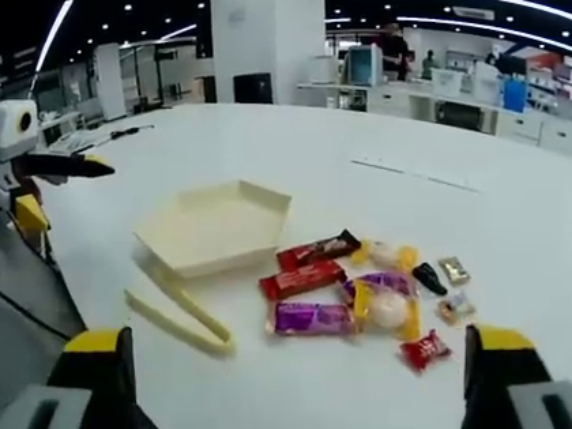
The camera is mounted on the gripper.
Does point (234, 273) lie farther from the camera than point (368, 191)? (yes/no)
No.
What is the depth value of point (372, 57)?
213.3 cm.
Give the depth of point (474, 56) relative to the camera.
476.6 cm.
dist point (379, 215) to point (368, 191)?
8.3 cm.
What's the z-distance of point (323, 75) from the camera?
263.2 cm.
How far does point (119, 245) lie from the point of view of this shot?
36.9 cm.
